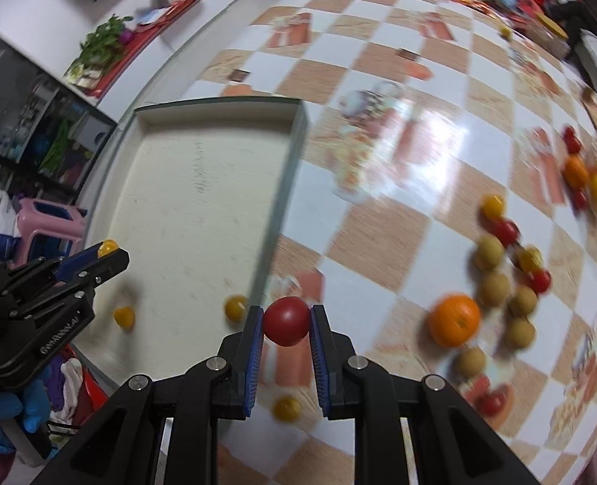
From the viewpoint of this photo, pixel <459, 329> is 0.137 meters away.
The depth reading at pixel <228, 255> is 0.210 meters.
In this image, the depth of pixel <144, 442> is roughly 0.039 meters.
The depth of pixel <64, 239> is 0.829 meters.
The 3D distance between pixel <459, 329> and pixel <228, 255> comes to 0.184 meters.
